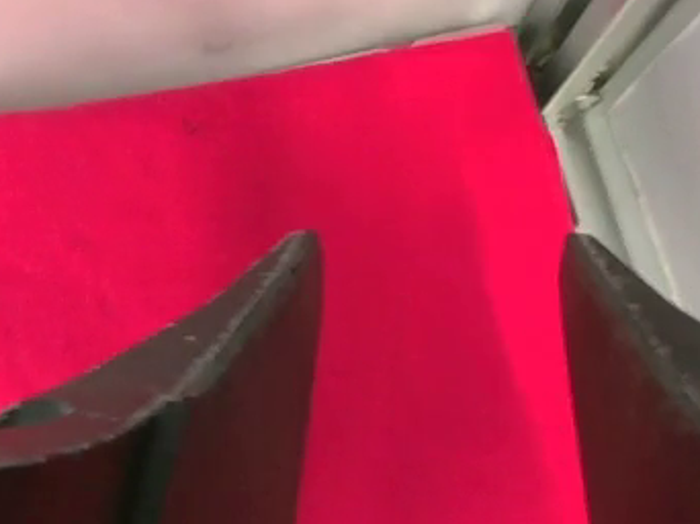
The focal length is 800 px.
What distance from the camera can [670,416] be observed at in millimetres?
76

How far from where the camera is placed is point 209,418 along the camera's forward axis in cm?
8.6

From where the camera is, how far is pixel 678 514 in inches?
2.94

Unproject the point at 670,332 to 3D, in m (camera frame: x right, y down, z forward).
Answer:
(0.038, 0.008, 0.092)

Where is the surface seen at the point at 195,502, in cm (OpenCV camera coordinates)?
(-1.5, 2.4, 8.3)

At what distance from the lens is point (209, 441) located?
0.09 m

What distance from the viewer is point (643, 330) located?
9.3 centimetres

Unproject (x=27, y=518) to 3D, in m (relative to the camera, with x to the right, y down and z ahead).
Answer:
(-0.021, 0.017, 0.055)

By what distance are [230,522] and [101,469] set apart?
1.39 inches

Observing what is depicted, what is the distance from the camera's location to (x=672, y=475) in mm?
76

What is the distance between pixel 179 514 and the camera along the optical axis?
0.08 meters

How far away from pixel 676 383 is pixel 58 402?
0.06 m

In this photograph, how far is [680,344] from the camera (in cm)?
8.9

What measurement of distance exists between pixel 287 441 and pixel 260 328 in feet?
0.08

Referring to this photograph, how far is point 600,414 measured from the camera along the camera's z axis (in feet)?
0.36
